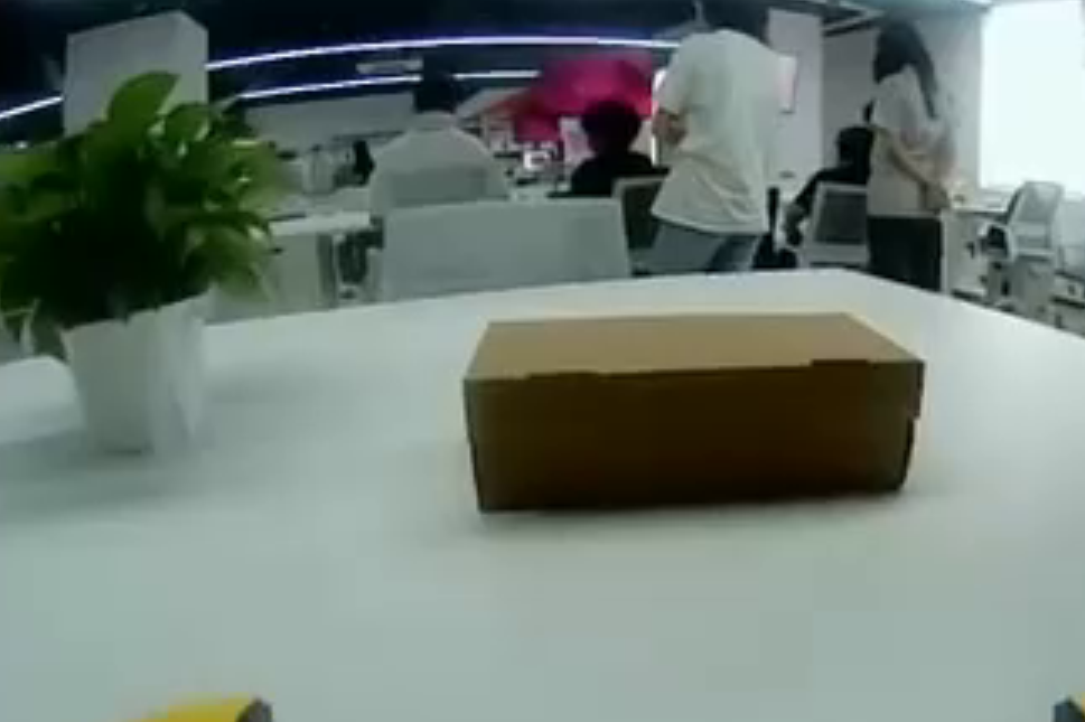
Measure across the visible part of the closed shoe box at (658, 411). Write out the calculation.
Physical size: about 30.3 cm
Endpoints: (466, 418), (922, 402)
Size in the image = sqrt((922 - 466)^2 + (418 - 402)^2) = 456 px
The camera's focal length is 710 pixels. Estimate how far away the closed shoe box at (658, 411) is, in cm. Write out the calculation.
Depth = focal length * physical size / size in the image = 710 * 30.3 / 456 = 47.2 cm
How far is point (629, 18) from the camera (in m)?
5.599
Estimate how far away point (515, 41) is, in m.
5.731
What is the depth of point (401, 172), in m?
2.591
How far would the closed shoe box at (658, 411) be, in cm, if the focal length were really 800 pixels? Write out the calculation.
Depth = focal length * physical size / size in the image = 800 * 30.3 / 456 = 53.2 cm
